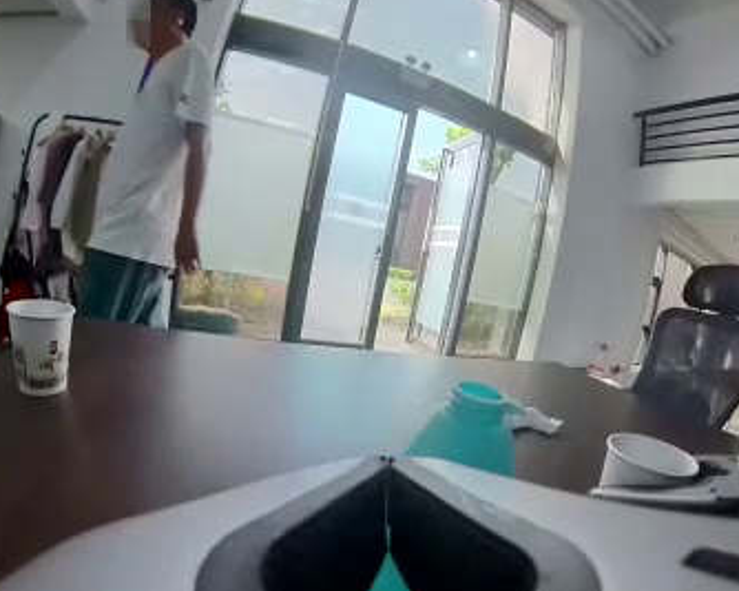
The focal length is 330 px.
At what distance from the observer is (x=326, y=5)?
231.7cm

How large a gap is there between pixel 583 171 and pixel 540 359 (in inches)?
81.26

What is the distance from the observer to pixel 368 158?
269.0 centimetres

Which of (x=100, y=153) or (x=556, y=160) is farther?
(x=556, y=160)

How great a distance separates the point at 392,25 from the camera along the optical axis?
8.209 feet

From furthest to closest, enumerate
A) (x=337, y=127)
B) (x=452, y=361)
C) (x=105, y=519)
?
(x=337, y=127)
(x=452, y=361)
(x=105, y=519)

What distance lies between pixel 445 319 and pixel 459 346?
33.6 centimetres

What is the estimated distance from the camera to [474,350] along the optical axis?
3.35 metres

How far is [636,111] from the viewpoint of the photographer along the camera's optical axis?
3146 mm

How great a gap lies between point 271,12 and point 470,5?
201.1 cm

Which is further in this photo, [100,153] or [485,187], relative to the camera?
[485,187]

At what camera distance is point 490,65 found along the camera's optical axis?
2848 mm

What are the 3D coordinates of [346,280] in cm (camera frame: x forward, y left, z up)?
(281.6, 19.7, 13.1)

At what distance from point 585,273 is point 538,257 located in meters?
0.58

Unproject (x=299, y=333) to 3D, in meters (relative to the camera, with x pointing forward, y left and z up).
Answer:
(2.724, 0.577, -0.312)

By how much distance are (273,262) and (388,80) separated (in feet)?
6.00

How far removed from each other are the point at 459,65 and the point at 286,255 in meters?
2.42

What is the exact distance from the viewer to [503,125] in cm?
294.9

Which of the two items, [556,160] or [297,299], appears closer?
[297,299]

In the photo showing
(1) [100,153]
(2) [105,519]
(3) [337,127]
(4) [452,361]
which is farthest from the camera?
(3) [337,127]

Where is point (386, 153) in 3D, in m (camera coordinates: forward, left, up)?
(2.729, -0.138, 1.220)

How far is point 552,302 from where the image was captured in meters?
3.17

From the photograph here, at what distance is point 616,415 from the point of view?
52.6 centimetres
